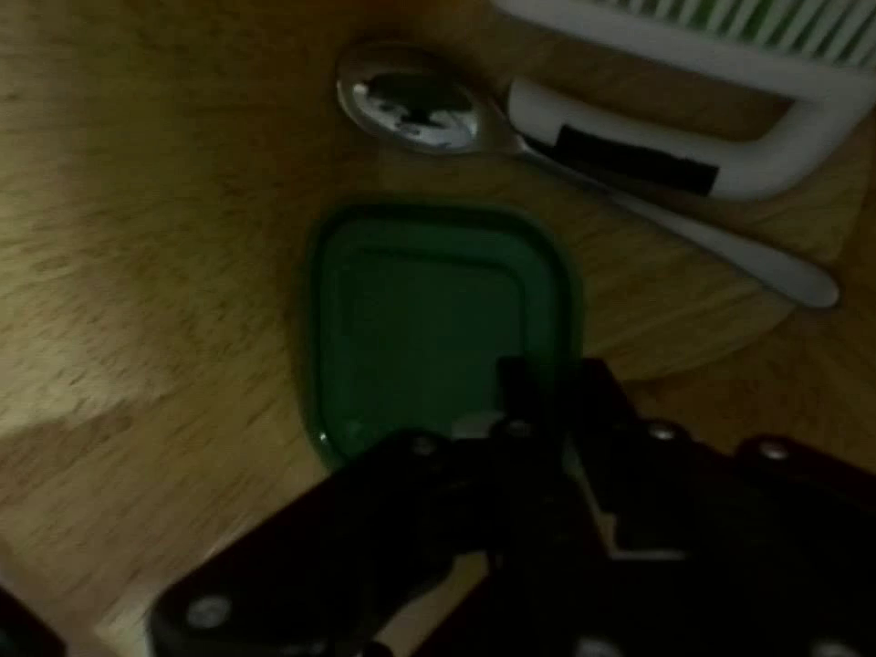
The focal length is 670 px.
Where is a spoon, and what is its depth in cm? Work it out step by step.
Position in the image: (408, 99)
Edge pixels: (338, 64), (838, 298)
Size in the image = √((838 − 338)² + (298 − 64)²) = 552 px
Real size ≈ 17.4 cm
Distance = focal length × real size / size in the image = 670 × 17.4 / 552 = 21.1 cm
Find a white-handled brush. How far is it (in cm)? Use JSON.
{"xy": [797, 48], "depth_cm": 17.0}
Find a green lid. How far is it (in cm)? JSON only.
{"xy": [444, 290], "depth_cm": 18.4}
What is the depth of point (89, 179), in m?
0.165
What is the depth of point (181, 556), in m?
0.190
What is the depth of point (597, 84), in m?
0.211
